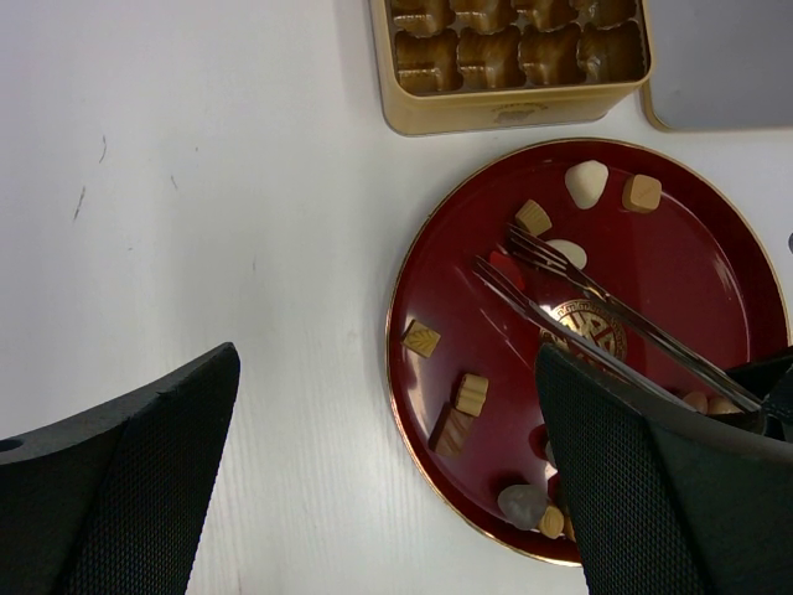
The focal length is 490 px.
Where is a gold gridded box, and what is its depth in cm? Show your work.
Pixel: (464, 65)
Edge pixels: (378, 67), (651, 67)
Span in pixels = 651 - 378 = 273 px
Actual span ≈ 18.5 cm
Depth = focal length × actual span / span in pixels = 490 × 18.5 / 273 = 33.2 cm
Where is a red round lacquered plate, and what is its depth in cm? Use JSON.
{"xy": [687, 263], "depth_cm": 37.6}
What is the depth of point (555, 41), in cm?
34.5
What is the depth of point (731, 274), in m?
0.379
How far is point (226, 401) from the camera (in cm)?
13.9
